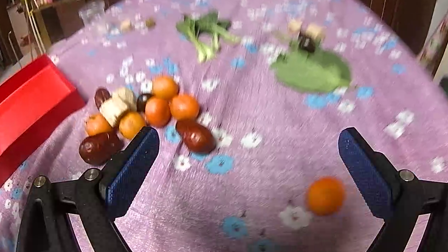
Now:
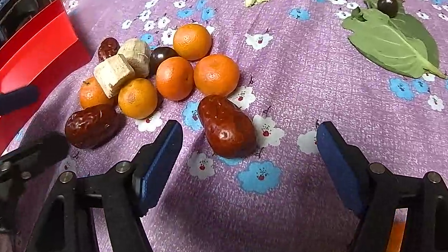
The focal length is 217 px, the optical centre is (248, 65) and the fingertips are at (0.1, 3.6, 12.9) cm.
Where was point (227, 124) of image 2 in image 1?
[195, 130]
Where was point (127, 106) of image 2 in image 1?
[127, 130]
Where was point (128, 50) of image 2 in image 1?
[122, 95]
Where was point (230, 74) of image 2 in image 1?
[193, 105]
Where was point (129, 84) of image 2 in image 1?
[127, 116]
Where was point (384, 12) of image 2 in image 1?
[304, 52]
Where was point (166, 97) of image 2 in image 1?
[153, 124]
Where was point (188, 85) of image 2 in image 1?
[167, 115]
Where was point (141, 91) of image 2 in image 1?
[136, 120]
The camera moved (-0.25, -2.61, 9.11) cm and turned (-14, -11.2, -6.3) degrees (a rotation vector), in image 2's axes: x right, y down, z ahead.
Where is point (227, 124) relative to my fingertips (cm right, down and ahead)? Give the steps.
Match in image 1: (195, 130)
Lens distortion: small
Without the rotation = (195, 130) rotated by (14, 11.2, 6.3) degrees = (236, 71)
Shift in y = 71 - 124 = -53 px
Pixels from centre = 71 - 65 = 6 px
Depth = (focal length * move down - pixels from centre * move ahead) / shift = (217 * (-2.61) - 6 * 9.11) / (-53) = (-566.37 - 54.66) / (-53) = -621.03 / (-53) = 11.7 cm
Right of the camera = (x - centre x) * depth / focal length = (227 - 248) * 11.7 / 217 = -1.1 cm
Down from the camera = (y - centre y) * depth / focal length = (124 - 65) * 11.7 / 217 = 3.2 cm
Offset = (right, down, depth) - fingertips = (-1.1, 3.2, 11.7) - (0.1, 3.6, 12.9) = (-1.2, -0.4, -1.2) cm
Would the fingertips close on that exact spot? yes
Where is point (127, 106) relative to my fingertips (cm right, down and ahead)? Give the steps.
Match in image 1: (127, 130)
Lens distortion: too large to triangulate
Depth ≈ 14.3 cm
Right of the camera ≈ -9.1 cm
Down from the camera ≈ 3.1 cm
Offset = (right, down, depth) - fingertips = (-9.1, 3.1, 14.3) - (0.1, 3.6, 12.9) = (-9.2, -0.5, 1.4) cm
Would the fingertips close on that exact spot? no
